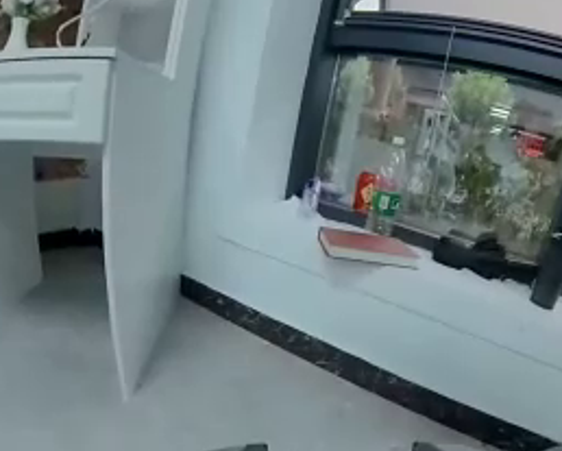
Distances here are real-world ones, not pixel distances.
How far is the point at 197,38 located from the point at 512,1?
1019 mm

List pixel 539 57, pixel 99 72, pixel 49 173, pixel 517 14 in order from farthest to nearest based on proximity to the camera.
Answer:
pixel 49 173, pixel 517 14, pixel 539 57, pixel 99 72

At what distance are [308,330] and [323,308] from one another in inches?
3.77

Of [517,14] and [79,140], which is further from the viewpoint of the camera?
[517,14]

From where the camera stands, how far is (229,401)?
77.4 centimetres

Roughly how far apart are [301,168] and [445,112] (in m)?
0.55

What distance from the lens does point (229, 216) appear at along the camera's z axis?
1.08 meters

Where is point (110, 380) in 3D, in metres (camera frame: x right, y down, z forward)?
(-0.468, 0.391, 0.789)

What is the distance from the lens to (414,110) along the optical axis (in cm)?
110.1

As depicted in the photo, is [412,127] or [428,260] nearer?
[428,260]

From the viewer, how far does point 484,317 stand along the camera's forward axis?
0.67 meters

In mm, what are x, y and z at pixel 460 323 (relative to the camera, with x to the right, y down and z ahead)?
(434, 232, 698)

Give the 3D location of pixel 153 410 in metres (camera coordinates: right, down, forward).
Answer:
(-0.324, 0.433, 0.713)

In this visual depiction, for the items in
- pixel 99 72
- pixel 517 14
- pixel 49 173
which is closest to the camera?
pixel 99 72

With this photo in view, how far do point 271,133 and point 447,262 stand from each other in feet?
2.27

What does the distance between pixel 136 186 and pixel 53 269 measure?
969mm

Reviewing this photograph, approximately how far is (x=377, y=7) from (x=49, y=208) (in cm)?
171.4

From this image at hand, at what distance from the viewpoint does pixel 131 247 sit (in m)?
0.73

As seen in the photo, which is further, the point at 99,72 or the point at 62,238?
the point at 62,238

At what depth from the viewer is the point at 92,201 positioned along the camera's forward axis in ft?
5.34

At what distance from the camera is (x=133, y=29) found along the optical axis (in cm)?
101.4

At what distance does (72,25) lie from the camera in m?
1.01

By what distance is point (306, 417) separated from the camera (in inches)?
29.27
